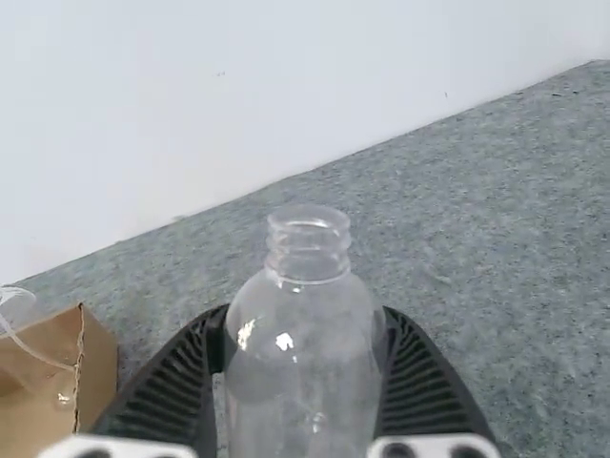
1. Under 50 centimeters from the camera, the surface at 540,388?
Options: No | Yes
Yes
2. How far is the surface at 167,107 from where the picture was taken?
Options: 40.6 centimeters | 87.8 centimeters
40.6 centimeters
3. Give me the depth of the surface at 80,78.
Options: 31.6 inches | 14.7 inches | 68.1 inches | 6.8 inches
14.7 inches
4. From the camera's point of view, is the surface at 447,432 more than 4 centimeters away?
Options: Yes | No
Yes
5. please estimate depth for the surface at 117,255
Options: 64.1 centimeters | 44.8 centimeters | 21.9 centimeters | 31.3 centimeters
44.8 centimeters
